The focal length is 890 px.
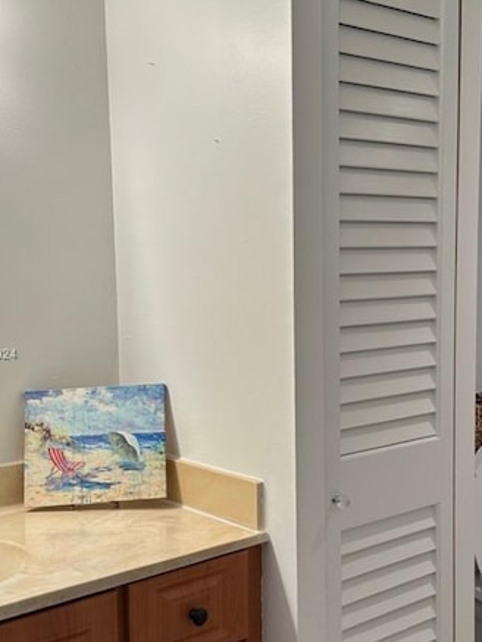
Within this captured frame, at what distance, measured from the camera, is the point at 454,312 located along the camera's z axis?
6.86ft

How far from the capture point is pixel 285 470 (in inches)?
71.4

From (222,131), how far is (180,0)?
33 centimetres

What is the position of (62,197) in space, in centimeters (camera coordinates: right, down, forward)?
(-43, -30, 220)

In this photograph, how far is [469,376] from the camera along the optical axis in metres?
2.13

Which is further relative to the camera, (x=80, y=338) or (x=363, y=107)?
(x=80, y=338)

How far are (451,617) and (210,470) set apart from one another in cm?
70

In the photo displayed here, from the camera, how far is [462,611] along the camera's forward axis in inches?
84.4

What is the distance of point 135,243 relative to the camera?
7.28 feet

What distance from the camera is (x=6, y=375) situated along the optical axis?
2.11 m

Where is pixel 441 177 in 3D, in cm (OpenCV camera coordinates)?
(46, -33, 203)

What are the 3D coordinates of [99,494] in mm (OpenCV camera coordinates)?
(-327, 402, 2082)

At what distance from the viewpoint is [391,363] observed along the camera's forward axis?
1.96m

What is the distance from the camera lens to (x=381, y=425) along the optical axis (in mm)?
1961

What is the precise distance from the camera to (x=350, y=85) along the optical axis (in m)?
1.86

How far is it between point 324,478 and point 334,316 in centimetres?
34

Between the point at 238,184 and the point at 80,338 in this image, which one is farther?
the point at 80,338

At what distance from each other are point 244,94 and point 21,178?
0.60 metres

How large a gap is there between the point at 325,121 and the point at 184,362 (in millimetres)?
648

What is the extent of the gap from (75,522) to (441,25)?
1.37 meters

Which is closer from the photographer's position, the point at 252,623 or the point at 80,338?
the point at 252,623
